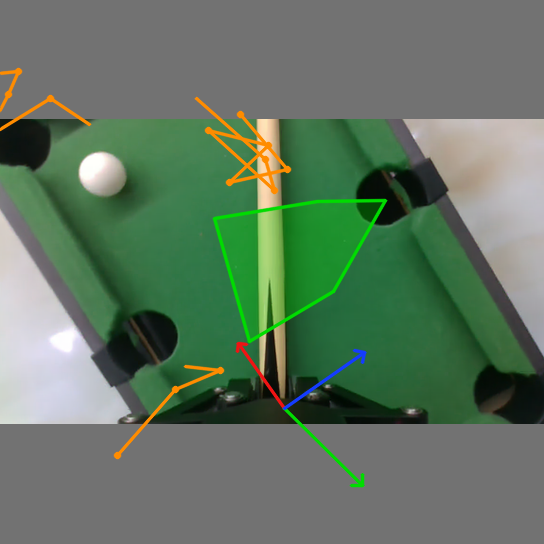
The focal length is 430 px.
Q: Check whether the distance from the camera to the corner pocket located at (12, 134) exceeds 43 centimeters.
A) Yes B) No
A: B) No
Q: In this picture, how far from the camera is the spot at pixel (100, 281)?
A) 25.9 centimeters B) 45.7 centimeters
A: A) 25.9 centimeters
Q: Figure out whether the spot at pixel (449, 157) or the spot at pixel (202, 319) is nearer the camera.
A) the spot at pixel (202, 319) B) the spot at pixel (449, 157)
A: A) the spot at pixel (202, 319)
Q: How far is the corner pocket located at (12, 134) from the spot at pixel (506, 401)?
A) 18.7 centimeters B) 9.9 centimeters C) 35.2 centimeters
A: C) 35.2 centimeters
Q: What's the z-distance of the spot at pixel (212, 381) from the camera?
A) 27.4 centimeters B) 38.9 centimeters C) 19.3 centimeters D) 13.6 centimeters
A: A) 27.4 centimeters
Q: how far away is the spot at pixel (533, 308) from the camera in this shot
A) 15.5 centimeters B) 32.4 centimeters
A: B) 32.4 centimeters
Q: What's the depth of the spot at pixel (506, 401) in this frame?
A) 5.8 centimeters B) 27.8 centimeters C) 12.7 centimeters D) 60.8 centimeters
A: B) 27.8 centimeters
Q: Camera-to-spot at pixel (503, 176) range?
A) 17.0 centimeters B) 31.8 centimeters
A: B) 31.8 centimeters
